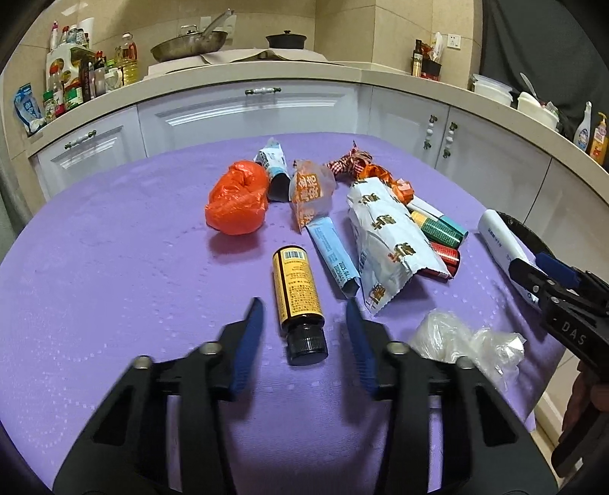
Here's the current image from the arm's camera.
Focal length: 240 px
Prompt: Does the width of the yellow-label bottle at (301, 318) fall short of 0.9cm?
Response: No

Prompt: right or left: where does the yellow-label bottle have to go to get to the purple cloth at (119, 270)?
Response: Left

